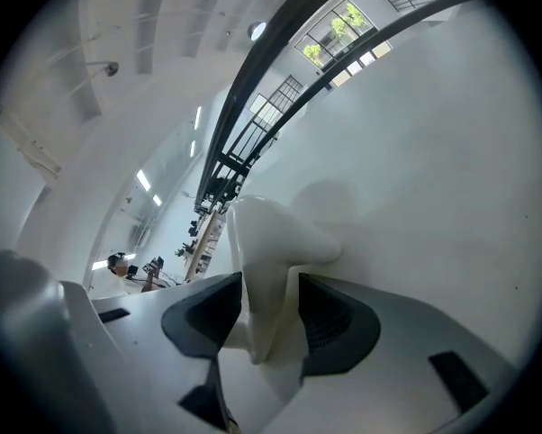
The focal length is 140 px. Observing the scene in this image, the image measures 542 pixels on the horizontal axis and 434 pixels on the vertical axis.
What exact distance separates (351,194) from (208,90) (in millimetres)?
4382

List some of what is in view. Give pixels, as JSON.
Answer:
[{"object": "white wall", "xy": [430, 180]}]

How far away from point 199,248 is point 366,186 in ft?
5.133

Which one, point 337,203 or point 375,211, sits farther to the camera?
point 337,203

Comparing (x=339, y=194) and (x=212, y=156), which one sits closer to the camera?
(x=339, y=194)

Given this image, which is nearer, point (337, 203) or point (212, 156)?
point (337, 203)

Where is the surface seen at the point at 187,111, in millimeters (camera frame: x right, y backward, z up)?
(-1852, -2239, 2337)

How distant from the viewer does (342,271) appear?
99 millimetres

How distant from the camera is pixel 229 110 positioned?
0.460m

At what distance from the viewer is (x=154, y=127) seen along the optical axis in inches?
71.79

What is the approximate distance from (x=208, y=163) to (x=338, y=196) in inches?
38.30

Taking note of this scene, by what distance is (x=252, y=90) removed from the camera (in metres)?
0.378

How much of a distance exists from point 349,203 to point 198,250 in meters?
1.546

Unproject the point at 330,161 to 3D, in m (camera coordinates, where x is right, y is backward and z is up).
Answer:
(0.080, -0.165, 0.073)

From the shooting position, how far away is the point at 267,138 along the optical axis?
557 mm

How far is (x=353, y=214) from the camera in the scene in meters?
0.113

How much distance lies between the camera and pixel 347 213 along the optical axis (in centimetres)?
11.8

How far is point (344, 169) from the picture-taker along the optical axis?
0.464ft
